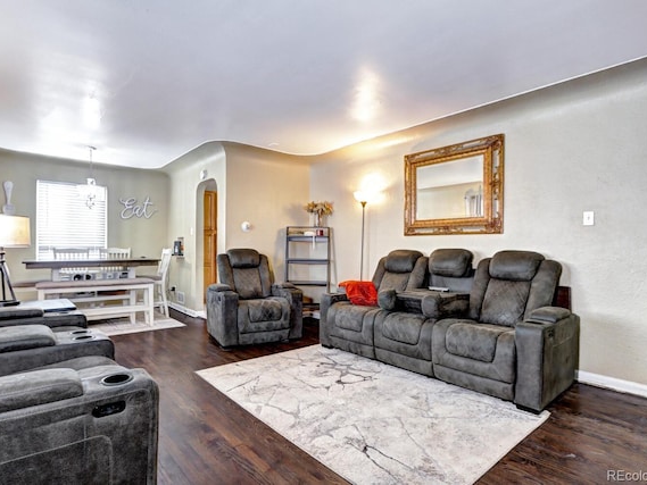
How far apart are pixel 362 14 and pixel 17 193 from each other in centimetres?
609

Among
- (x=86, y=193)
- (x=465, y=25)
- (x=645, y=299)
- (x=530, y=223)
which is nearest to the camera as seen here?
(x=465, y=25)

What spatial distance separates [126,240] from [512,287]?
6206 mm

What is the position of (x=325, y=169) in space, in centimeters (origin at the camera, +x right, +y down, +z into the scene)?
(3, -114, 594)

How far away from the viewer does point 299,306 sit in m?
4.57

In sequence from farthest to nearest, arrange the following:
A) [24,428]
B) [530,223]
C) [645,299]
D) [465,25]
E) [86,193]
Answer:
[86,193] > [530,223] > [645,299] > [465,25] > [24,428]

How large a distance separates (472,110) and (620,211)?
151 centimetres

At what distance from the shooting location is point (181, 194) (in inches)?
262

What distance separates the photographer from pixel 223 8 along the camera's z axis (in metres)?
2.11

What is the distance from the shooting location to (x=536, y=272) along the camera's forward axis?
11.0 feet

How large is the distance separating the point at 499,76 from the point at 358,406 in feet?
8.86

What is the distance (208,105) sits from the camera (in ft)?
11.8

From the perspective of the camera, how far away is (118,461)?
51.3 inches

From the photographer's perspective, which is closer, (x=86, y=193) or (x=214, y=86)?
(x=214, y=86)

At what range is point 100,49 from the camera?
8.35ft

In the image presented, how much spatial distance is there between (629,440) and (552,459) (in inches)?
24.9

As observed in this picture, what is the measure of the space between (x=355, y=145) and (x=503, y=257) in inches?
93.8

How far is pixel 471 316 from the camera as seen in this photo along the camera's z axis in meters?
3.55

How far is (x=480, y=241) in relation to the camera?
4022 millimetres

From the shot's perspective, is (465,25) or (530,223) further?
(530,223)

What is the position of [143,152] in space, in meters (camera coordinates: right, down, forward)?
(-2.61, -1.31, 5.45)

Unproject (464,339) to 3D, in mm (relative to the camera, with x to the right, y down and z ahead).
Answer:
(1096, 752, 2970)

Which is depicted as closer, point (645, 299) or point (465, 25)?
point (465, 25)
